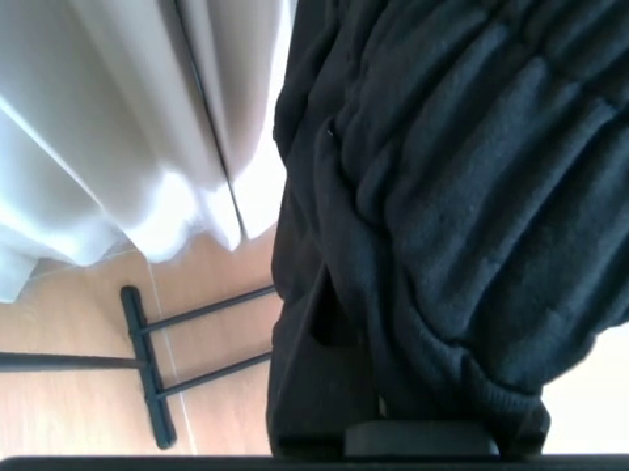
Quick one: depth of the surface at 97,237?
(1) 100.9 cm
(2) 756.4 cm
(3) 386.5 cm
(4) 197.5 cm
1
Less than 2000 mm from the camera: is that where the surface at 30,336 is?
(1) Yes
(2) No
1
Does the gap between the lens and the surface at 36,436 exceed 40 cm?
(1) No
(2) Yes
2
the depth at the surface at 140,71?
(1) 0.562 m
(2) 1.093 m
1
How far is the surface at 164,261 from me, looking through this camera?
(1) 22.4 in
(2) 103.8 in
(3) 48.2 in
3
